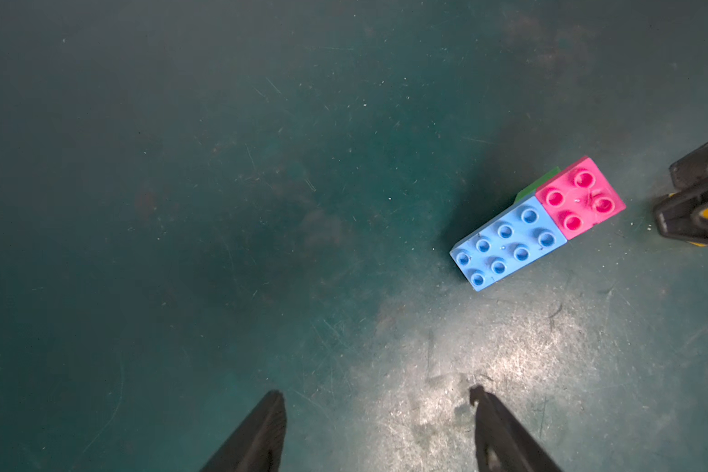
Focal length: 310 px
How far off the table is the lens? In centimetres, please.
22.0 cm
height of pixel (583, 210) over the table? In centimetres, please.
6.9 cm
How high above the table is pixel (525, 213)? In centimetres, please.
5.8 cm
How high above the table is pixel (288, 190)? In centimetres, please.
0.0 cm
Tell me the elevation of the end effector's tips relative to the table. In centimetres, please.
12.0 cm
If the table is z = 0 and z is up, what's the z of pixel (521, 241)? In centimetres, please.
5.2 cm
